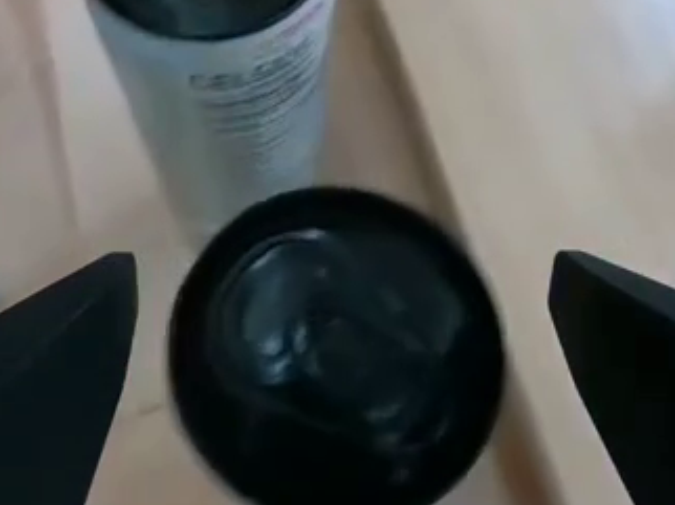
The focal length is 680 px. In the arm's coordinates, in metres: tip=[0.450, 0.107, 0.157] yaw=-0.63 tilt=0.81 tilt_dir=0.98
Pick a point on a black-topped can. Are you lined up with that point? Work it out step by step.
Black-topped can: at (338, 348)
Going straight down, the gripper lands at: (360, 291)
Error right in the image ≈ -0.003 m
Error up in the image ≈ -0.010 m
Image right, in the arm's axes = (cos(yaw), sin(yaw)) = (cos(-0.63), sin(-0.63)) = (0.808, -0.589)
Image up, in the arm's axes = (-sin(yaw), cos(yaw)) = (0.589, 0.808)
Move = error right × image right + error up × image up = -0.003 × (0.808, -0.589) + (-0.010) × (0.589, 0.808) = (-0.008, -0.006) m
New position = tip + move = (0.450, 0.107) + (-0.008, -0.006) = (0.442, 0.101) m
Length of the move = √((-0.008)² + (-0.006)²) = 0.010 m
Lined up (within 0.02 m)? 0.010 < 0.02, so yes
